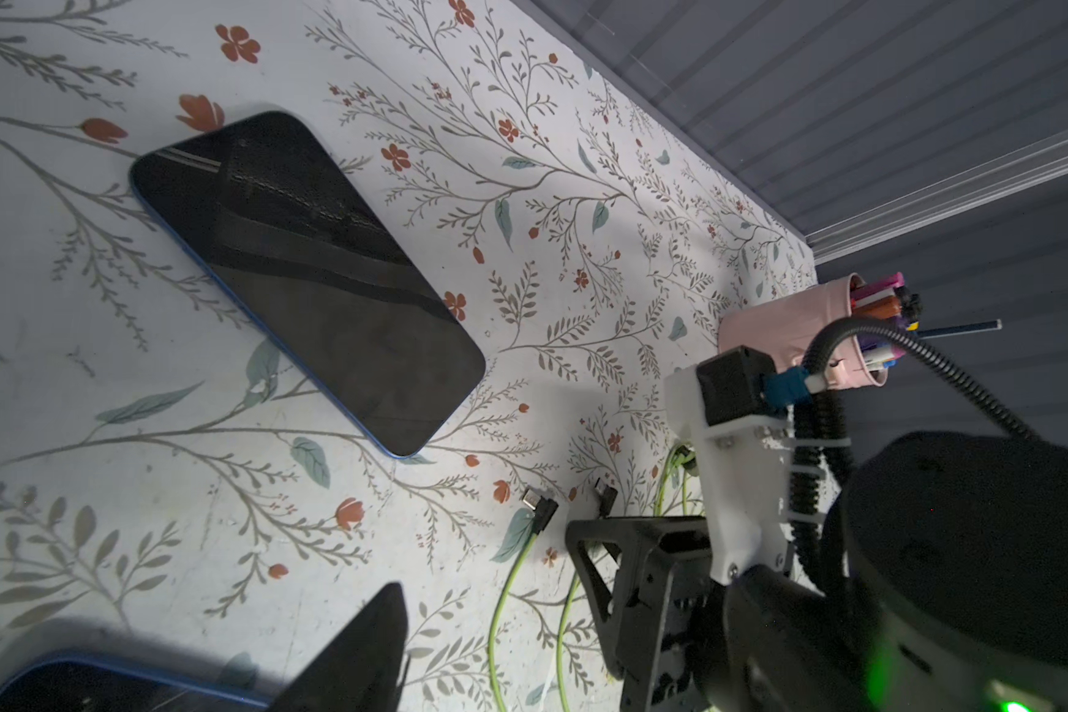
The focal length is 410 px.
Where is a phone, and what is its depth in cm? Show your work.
Location: (247, 190)
Opposite edges: (258, 324), (373, 214)
Size in the image = √((373 - 258)² + (324 - 214)²) = 159 px
Real size ≈ 7.2 cm
Depth = focal length · real size / size in the image = 410 · 7.2 / 159 = 18.6 cm
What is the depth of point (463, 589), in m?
0.206
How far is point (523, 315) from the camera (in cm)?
26.1
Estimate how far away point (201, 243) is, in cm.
15.8
